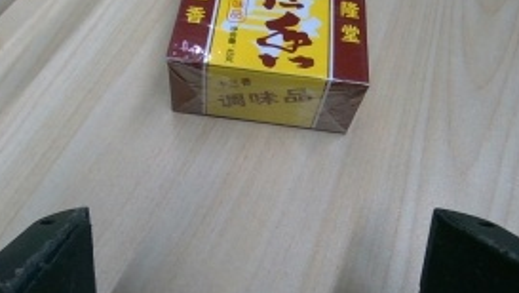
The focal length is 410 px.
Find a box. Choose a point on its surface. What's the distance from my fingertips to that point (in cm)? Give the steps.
Where the fingertips would meet: pixel (257, 231), depth ≈ 11.4 cm
Box: pixel (269, 50), depth ≈ 12.0 cm
Ahead = object depth - fingertip depth = 12.0 - 11.4 = 0.6 cm
Right of the fingertips ≈ 0.4 cm
Down from the fingertips ≈ -5.2 cm
Total distance = √(ahead² + right² + down²) = √(0.6² + 0.4² + (-5.2)²) = 5.2 cm
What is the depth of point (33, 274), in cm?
6.7
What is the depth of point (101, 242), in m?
0.119
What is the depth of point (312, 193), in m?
0.129
